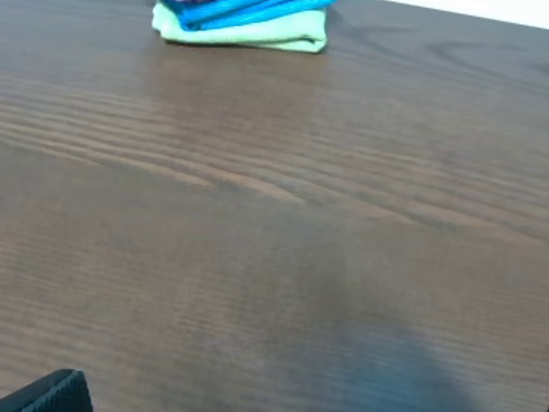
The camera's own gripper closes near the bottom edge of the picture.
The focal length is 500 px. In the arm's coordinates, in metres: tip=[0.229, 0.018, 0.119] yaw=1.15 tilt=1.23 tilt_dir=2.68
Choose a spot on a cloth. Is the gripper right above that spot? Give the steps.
Cloth: pixel (292, 32)
Spot straight below the gripper: below the picture
Error right in the picture: about -0.011 m
Error up in the picture: about 0.391 m
Picture right, in the arm's axes = (cos(yaw), sin(yaw)) = (cos(1.15), sin(1.15)) = (0.408, 0.913)
Picture up, in the arm's axes = (-sin(yaw), cos(yaw)) = (-0.913, 0.408)
Move = error right * picture right + error up * picture up = -0.011 * (0.408, 0.913) + 0.391 * (-0.913, 0.408) = (-0.361, 0.149) m
Target = tip + move = (0.229, 0.018) + (-0.361, 0.149) = (-0.132, 0.167) m
Length of the move = sqrt((-0.361)^2 + 0.149^2) = 0.391 m
Lined up (within 0.02 m)? 0.391 >= 0.02, so no
